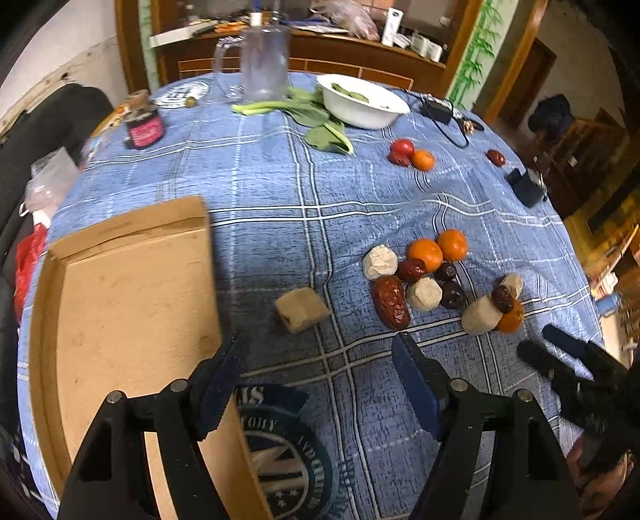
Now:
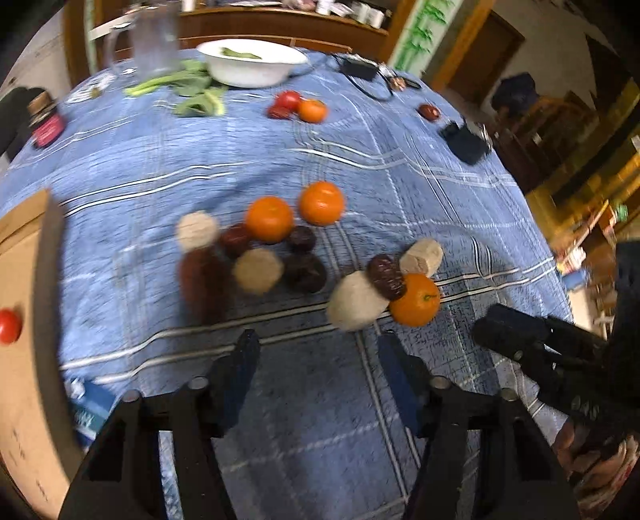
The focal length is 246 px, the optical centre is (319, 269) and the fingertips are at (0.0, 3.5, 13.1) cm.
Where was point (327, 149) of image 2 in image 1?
[447, 200]
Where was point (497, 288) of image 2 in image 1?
[551, 309]
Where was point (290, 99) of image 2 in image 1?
[406, 147]
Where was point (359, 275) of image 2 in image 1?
[486, 297]
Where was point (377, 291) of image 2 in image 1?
[497, 308]
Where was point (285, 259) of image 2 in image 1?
[441, 286]
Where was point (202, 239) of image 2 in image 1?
[389, 268]
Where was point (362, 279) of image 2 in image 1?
[488, 300]
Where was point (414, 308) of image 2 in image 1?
[512, 319]
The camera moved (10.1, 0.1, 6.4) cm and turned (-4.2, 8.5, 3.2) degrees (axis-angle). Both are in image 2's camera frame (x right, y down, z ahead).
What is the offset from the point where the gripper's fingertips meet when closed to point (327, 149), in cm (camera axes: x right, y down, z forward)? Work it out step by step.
Match in image 1: (447, 200)
Lens distortion: too large to triangulate
Depth by eye ≈ 20.6 cm
Right of the camera ≈ 0.7 cm
Down from the camera ≈ -10.9 cm
From the fingertips = (right, down, depth) − fingertips = (0.7, -10.9, 20.6) − (0.0, 3.5, 13.1) = (0.7, -14.4, 7.5) cm
Is that point where the fingertips would close? no
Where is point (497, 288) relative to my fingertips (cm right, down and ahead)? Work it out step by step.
Match in image 1: (551, 309)
Lens distortion: too large to triangulate
Depth by eye ≈ 20.4 cm
Right of the camera ≈ 18.3 cm
Down from the camera ≈ 2.0 cm
From the fingertips = (right, down, depth) − fingertips = (18.3, 2.0, 20.4) − (0.0, 3.5, 13.1) = (18.3, -1.5, 7.3) cm
Is that point where the fingertips would close? no
